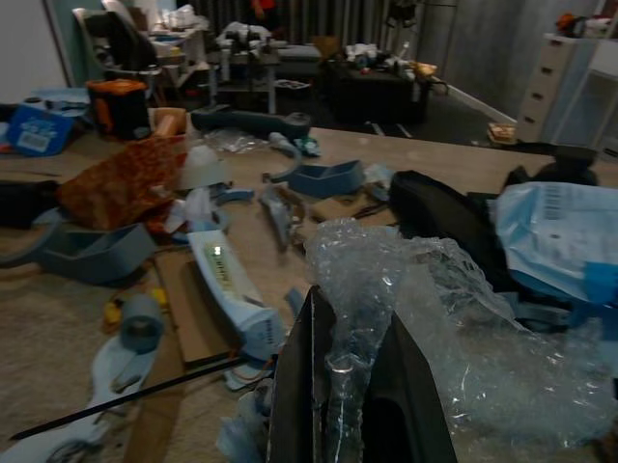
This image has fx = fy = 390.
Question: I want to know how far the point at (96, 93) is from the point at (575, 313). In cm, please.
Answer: As the crow flies, the point at (96, 93) to the point at (575, 313) is 65.4 centimeters.

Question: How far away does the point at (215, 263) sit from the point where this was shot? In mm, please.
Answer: The z-distance from the camera to the point at (215, 263) is 313 millimeters.

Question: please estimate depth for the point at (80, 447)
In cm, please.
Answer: The camera sees the point at (80, 447) at a depth of 21.9 centimeters.

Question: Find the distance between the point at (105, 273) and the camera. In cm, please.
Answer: The point at (105, 273) appears at a camera distance of 32.2 centimeters.

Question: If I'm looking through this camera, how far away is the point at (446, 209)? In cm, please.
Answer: In camera coordinates, the point at (446, 209) has a depth of 40.2 centimeters.

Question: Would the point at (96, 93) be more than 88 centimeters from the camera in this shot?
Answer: no

